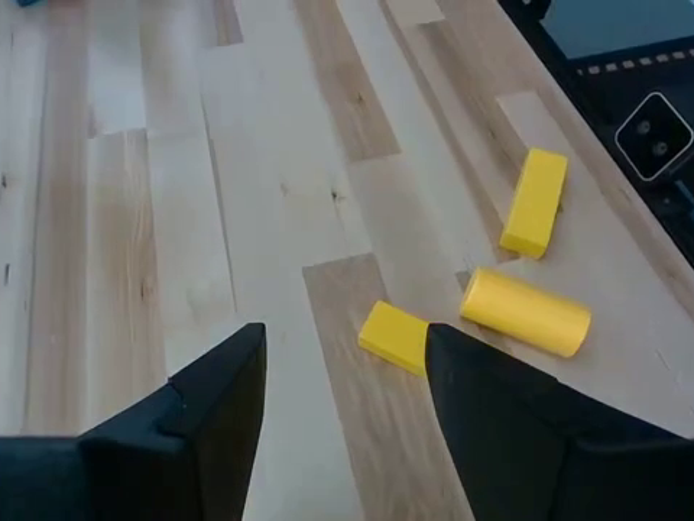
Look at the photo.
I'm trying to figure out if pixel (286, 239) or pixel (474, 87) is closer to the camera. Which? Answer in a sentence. Of pixel (474, 87) and pixel (286, 239), the one nearer the lens is pixel (286, 239).
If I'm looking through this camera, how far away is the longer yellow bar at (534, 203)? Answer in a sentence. The photo places the longer yellow bar at (534, 203) at a depth of 301 mm.
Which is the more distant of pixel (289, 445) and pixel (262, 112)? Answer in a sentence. Comparing pixel (262, 112) and pixel (289, 445), the more distant object is pixel (262, 112).
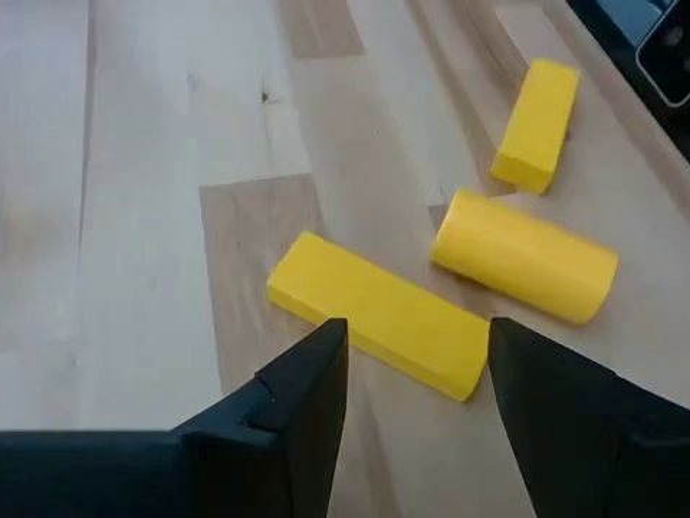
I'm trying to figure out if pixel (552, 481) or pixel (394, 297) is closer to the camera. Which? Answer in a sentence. Of pixel (394, 297) and pixel (552, 481), the one nearer the lens is pixel (552, 481).
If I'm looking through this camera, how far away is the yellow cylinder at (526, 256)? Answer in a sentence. The photo places the yellow cylinder at (526, 256) at a depth of 153 mm.
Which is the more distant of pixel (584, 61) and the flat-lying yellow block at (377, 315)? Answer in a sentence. Comparing the flat-lying yellow block at (377, 315) and pixel (584, 61), the more distant object is pixel (584, 61).
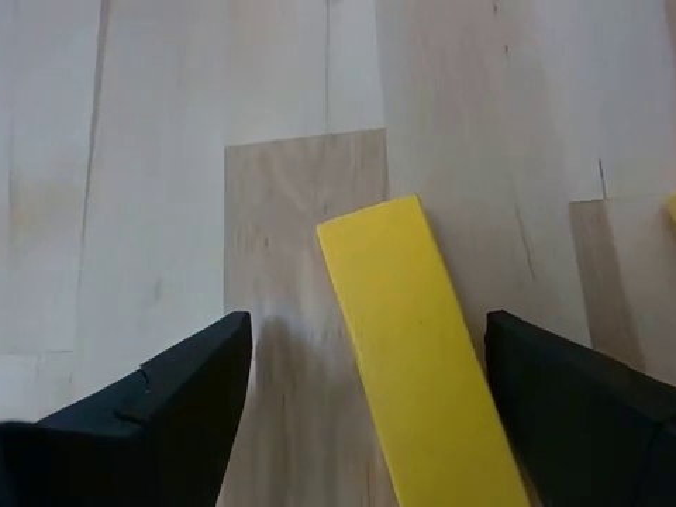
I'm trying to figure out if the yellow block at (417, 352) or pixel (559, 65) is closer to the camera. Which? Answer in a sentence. Of pixel (559, 65) and the yellow block at (417, 352), the one nearer the lens is the yellow block at (417, 352).
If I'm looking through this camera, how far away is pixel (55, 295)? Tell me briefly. The photo places pixel (55, 295) at a depth of 123 mm.
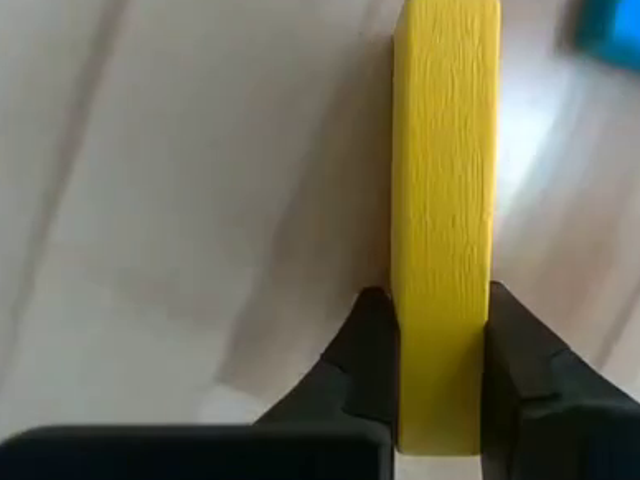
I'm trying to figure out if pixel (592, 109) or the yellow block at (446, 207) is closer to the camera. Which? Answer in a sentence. Of the yellow block at (446, 207) and pixel (592, 109), the one nearer the lens is the yellow block at (446, 207).
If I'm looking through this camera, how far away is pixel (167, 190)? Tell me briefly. The photo places pixel (167, 190) at a depth of 115 mm.
